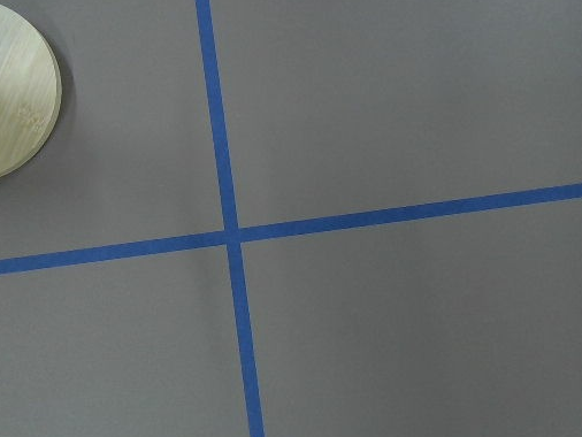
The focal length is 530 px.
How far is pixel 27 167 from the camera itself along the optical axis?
372mm

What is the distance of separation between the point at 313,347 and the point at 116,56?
0.247 metres

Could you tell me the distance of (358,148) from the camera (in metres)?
0.377

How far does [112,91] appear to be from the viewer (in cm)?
37.3

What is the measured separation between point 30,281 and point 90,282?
0.136ft

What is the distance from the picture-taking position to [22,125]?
1.170ft

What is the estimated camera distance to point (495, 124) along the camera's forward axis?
38.0 centimetres

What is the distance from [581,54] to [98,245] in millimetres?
369

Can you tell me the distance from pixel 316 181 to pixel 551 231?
0.170m

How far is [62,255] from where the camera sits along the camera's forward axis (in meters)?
0.373

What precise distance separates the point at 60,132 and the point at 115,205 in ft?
0.210

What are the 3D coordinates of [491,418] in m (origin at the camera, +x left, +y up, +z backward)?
(-0.141, -0.140, -0.381)

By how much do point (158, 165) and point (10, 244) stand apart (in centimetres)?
11.6

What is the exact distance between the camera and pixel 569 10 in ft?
1.247

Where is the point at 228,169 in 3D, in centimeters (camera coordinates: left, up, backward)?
(4.4, 3.4, -37.5)

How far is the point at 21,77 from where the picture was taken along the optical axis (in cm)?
35.6

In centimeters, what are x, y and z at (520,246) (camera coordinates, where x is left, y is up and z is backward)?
(-16.2, -2.0, -38.1)

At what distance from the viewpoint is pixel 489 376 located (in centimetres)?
38.1
